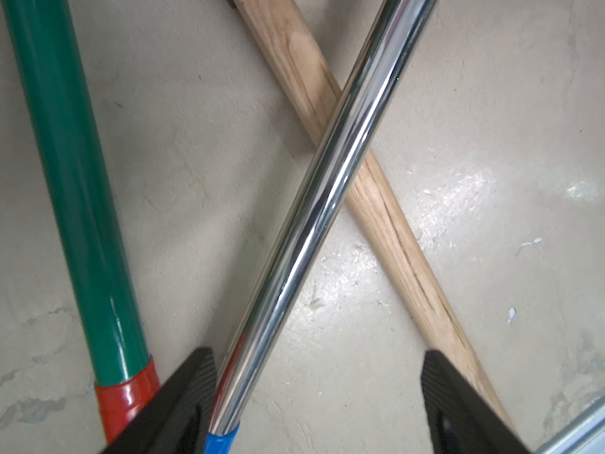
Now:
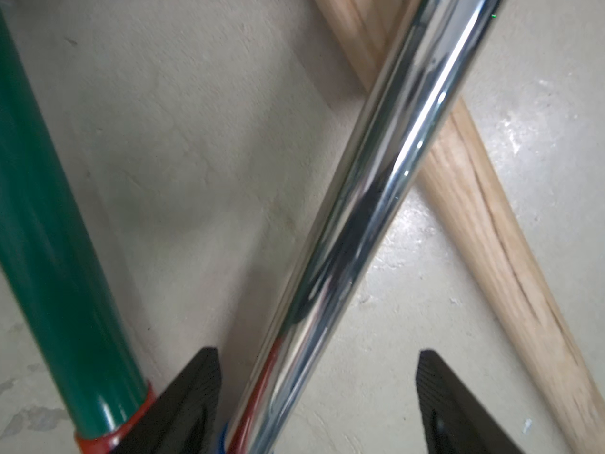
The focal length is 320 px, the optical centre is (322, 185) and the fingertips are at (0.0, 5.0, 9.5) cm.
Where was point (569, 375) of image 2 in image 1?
[459, 356]
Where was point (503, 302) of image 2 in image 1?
[409, 297]
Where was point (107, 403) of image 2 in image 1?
[124, 358]
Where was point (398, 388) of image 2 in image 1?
[341, 378]
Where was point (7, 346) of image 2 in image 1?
[18, 338]
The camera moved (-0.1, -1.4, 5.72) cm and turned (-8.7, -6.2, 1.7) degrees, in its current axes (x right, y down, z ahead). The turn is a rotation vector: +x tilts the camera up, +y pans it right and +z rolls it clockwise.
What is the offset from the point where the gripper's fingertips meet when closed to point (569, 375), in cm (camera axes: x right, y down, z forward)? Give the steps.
Same point in image 1: (459, 356)
Lens distortion: small
Corrected for the turn = (459, 356) rotated by (8.7, 6.2, -1.7) degrees = (496, 300)
Parallax in y = 300 − 375 = -75 px
Pixels from centre = 300 − 185 = 115 px
Depth = (focal length × move down − pixels from centre × move ahead) ÷ parallax = (320 × (-1.4) − 115 × 5.72) ÷ (-75) = (-448 − 657.8) ÷ (-75) = -1105.8 ÷ (-75) = 14.7 cm
Right of the camera ≈ 11.4 cm
Down from the camera ≈ 8.2 cm
Offset = (right, down, depth) − fingertips = (11.4, 8.2, 14.7) − (0.0, 5.0, 9.5) = (11.4, 3.2, 5.2) cm
Would closing now pinch that exact spot? no
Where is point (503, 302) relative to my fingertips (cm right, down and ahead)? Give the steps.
Same point in image 1: (409, 297)
Lens distortion: small
Corrected for the turn = (409, 297) rotated by (8.7, 6.2, -1.7) degrees = (446, 245)
Parallax in x = 446 − 503 = -57 px
Pixels from centre = 446 − 322 = 124 px
Depth = (focal length × move right − pixels from centre × move ahead) ÷ parallax = (320 × (-0.1) − 124 × 5.72) ÷ (-57) = (-32 − 709.28) ÷ (-57) = -741.28 ÷ (-57) = 13.0 cm
Right of the camera ≈ 7.4 cm
Down from the camera ≈ 4.5 cm
Offset = (right, down, depth) − fingertips = (7.4, 4.5, 13.0) − (0.0, 5.0, 9.5) = (7.4, -0.5, 3.5) cm
Would closing now pinch that exact spot? no
